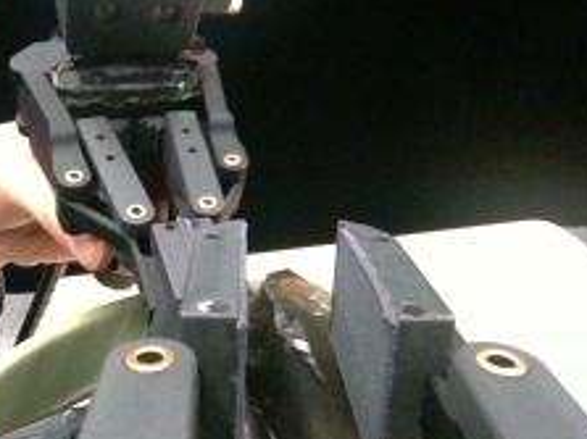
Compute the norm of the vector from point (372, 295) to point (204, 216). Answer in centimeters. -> Somewhere around 8.7cm.
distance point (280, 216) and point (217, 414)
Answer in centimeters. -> About 125.8cm apart.
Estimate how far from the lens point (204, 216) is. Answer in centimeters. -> About 16.3cm.
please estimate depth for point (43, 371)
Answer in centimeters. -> 20.9cm, roughly.
